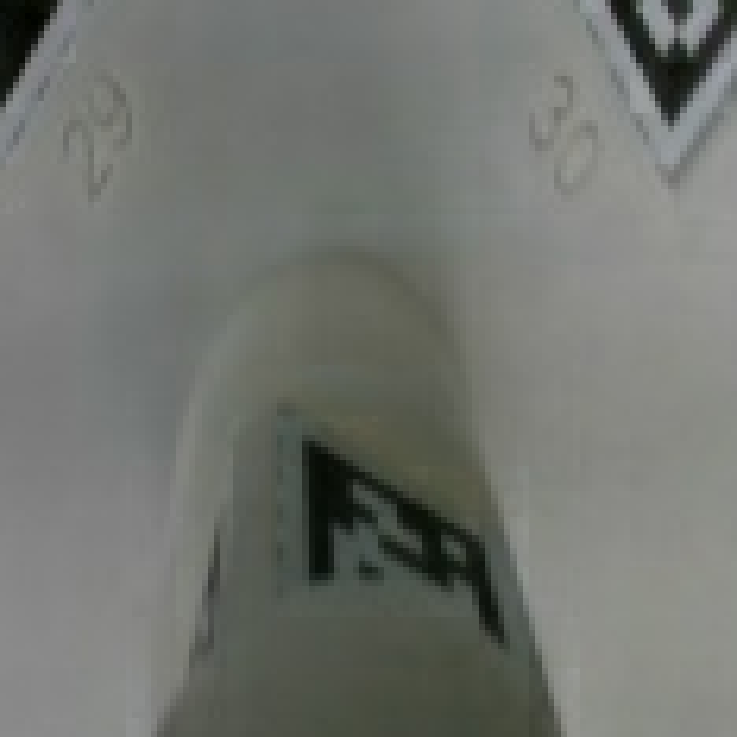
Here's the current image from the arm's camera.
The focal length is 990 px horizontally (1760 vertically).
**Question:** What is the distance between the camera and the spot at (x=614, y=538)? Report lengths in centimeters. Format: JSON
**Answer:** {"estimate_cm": 14.8}

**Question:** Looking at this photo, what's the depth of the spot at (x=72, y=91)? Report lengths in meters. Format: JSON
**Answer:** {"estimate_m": 0.129}

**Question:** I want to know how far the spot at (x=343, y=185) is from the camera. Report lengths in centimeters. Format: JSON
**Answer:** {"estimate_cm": 13.5}

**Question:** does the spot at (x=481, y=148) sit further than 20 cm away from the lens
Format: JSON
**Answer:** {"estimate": false}

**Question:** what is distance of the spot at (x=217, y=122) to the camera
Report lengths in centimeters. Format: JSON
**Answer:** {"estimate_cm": 13.2}

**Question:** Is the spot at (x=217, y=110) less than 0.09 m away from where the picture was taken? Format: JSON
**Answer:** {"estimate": false}

